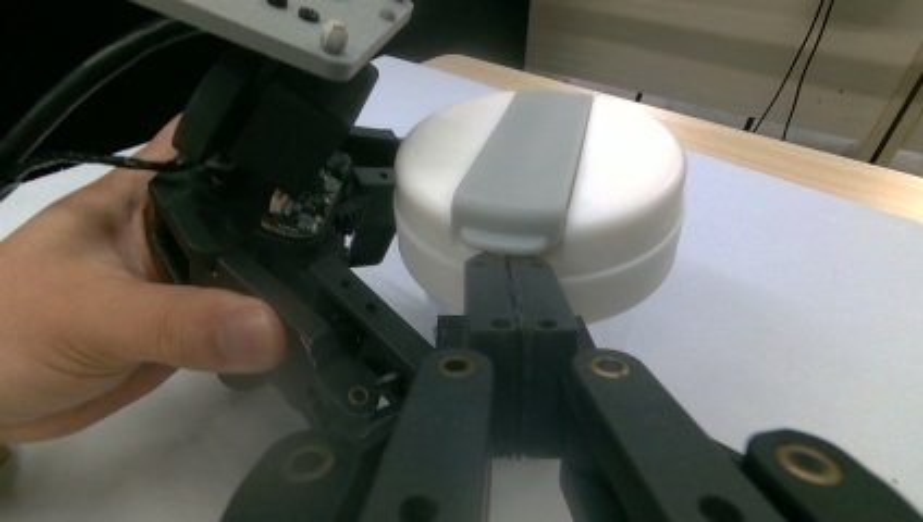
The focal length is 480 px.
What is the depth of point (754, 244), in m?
0.264
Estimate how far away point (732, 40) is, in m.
1.205
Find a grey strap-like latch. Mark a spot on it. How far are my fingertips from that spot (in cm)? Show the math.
Where the fingertips would meet: pixel (498, 288), depth ~ 11.2 cm
Grey strap-like latch: pixel (525, 168), depth ~ 9.8 cm
Forward = object depth - fingertip depth = 9.8 - 11.2 = -1.4 cm
Right of the fingertips ~ 0.5 cm
Down from the fingertips ~ -2.6 cm
Distance = sqrt(forward**2 + right**2 + down**2) = sqrt((-1.4)**2 + 0.5**2 + (-2.6)**2) = 3.0 cm
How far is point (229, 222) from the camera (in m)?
0.123
